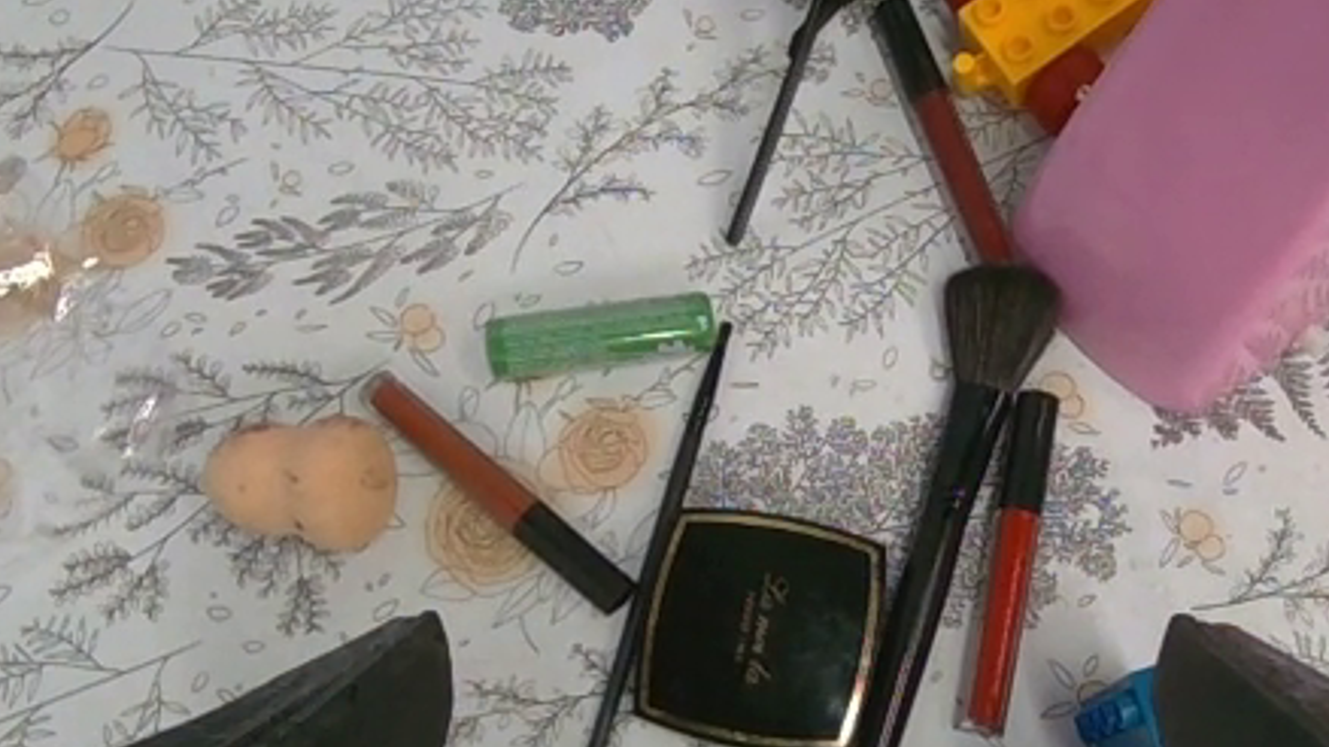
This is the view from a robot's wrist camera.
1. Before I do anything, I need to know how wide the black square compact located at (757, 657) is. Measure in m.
0.064 m
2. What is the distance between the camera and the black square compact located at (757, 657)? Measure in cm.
36.5 cm
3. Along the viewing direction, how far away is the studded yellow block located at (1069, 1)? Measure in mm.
410 mm
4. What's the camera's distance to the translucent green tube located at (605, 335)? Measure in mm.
394 mm
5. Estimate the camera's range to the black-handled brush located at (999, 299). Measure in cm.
39.7 cm
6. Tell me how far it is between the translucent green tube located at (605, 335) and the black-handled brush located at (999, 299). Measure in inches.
4.7 in
